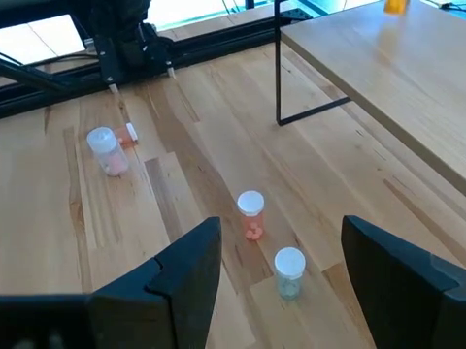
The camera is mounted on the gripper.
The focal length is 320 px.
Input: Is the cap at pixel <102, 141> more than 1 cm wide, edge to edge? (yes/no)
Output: yes
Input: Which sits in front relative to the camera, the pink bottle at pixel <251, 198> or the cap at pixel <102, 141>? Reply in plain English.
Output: Looks like the pink bottle.
